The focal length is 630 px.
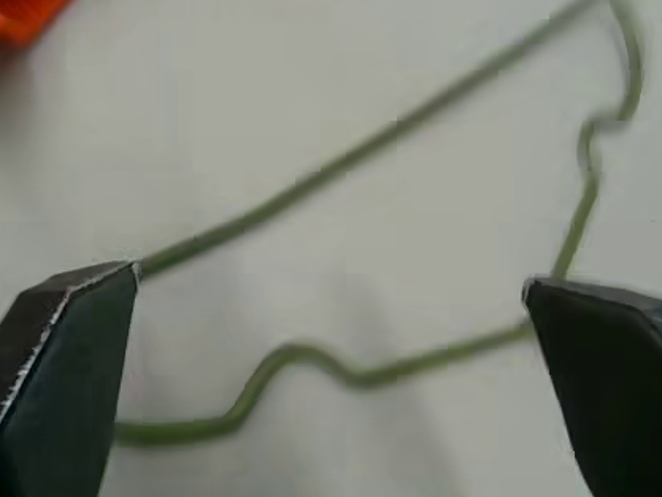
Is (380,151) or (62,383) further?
(380,151)

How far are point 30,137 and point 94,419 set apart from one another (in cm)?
9.9

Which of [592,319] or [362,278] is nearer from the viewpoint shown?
[592,319]

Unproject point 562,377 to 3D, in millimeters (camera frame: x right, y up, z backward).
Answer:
(34, -19, -95)

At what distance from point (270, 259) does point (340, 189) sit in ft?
0.108

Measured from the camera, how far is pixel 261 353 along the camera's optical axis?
0.516 feet

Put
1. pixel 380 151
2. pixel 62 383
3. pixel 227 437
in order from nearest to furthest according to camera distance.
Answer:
pixel 62 383 → pixel 227 437 → pixel 380 151

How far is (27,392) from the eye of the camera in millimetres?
60

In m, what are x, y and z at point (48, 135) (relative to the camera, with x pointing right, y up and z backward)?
(-0.071, 0.029, -0.154)

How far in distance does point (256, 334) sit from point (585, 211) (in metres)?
0.130

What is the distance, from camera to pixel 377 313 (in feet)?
0.578

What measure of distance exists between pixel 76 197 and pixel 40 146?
1.6 cm

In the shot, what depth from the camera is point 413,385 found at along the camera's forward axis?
0.172 meters

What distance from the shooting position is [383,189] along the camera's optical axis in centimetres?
19.2

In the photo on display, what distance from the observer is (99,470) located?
0.079 metres

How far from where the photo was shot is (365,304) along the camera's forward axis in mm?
176

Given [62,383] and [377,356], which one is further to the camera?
[377,356]

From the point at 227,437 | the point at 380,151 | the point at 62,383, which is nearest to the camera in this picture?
the point at 62,383

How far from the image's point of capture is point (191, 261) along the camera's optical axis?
0.519 ft

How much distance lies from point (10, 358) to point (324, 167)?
5.21 inches

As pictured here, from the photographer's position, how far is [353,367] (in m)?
0.167

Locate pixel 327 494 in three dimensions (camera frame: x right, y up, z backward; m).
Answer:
(-0.001, -0.059, -0.151)

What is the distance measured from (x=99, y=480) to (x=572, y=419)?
0.066m
